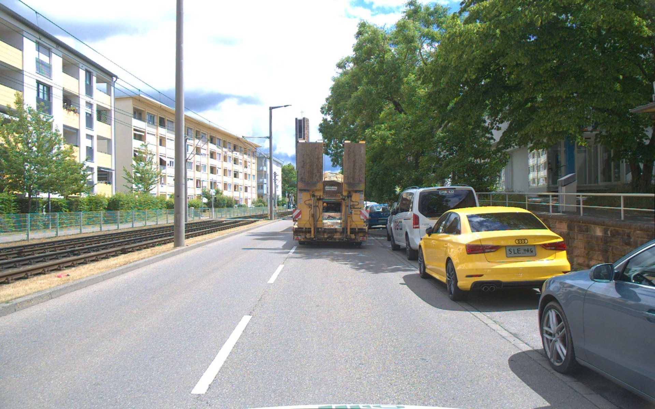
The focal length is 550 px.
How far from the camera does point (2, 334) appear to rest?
633 centimetres

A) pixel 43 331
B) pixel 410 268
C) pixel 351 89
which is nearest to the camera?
pixel 43 331

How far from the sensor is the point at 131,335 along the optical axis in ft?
20.7

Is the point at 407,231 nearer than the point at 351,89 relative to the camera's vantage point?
Yes

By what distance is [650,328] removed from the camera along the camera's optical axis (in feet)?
12.2

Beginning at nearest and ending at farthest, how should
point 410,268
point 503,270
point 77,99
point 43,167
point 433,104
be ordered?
1. point 503,270
2. point 410,268
3. point 433,104
4. point 43,167
5. point 77,99

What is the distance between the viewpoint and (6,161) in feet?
104

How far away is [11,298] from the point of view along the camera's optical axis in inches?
339

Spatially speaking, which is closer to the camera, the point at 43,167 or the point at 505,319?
the point at 505,319

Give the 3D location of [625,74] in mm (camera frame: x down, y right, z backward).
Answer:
(-3691, 8899, -16760)

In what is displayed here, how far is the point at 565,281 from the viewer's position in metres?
5.12

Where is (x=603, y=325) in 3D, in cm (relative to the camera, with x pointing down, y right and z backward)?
(93, 214, -434)

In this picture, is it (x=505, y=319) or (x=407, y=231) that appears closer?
(x=505, y=319)

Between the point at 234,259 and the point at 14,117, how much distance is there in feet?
104

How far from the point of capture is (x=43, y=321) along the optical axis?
274 inches

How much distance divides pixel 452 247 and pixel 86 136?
45.9 metres

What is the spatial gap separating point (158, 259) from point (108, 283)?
363 centimetres

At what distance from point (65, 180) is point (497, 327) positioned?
33.1m

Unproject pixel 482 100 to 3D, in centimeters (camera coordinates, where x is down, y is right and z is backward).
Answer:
(-332, 518, -1903)

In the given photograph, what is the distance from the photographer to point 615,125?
15.6 metres

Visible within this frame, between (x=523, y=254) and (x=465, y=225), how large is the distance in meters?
1.13

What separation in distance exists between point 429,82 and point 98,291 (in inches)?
540

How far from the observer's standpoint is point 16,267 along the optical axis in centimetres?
1436
